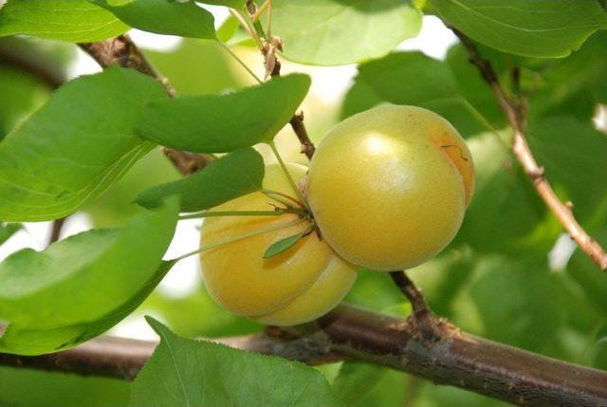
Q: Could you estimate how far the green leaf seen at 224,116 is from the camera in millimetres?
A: Somewhere near 310 millimeters.
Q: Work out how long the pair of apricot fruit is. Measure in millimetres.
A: Looks like 82 millimeters.
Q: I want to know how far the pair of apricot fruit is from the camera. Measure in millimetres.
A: 340 millimeters from the camera.
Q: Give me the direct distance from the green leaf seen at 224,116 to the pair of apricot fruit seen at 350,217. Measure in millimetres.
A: 51 millimeters or so.
